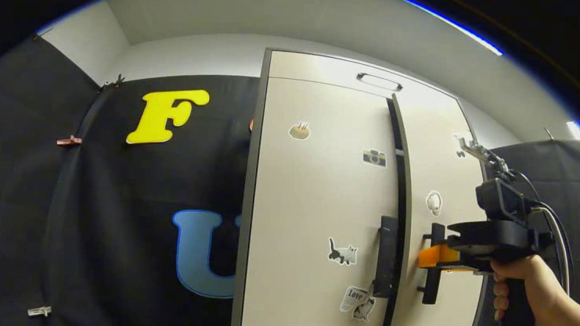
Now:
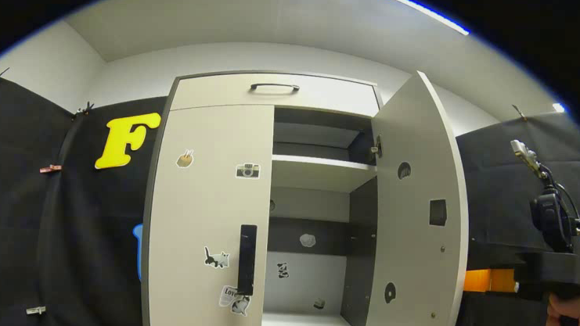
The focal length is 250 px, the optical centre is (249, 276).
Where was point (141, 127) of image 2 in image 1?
[185, 103]
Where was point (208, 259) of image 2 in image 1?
[333, 253]
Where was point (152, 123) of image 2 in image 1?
[199, 100]
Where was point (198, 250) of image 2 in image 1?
[320, 241]
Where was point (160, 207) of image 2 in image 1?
[268, 183]
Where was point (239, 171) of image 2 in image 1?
[366, 156]
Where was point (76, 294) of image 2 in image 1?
[91, 293]
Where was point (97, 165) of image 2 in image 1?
[129, 139]
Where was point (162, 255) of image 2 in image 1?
[270, 244]
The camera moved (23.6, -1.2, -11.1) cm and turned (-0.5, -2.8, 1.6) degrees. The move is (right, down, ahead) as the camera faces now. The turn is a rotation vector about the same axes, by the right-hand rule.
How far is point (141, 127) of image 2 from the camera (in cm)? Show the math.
Same point in image 1: (185, 103)
Lens distortion: too large to triangulate
Depth ≈ 81.3 cm
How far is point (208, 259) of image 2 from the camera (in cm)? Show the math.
Same point in image 1: (333, 253)
Lens distortion: small
With the camera's turn undone = (333, 253) rotated by (0.5, 2.8, -1.6) degrees = (346, 248)
Shift in x = 346 - 208 = 138 px
Pixels from centre = 346 - 249 = 97 px
Depth = (focal length × move right - pixels from centre × move ahead) / shift = (250 × 23.6 - 97 × (-11.1)) / 138 = (5900 - (-1076.7)) / 138 = 6976.7 / 138 = 50.6 cm
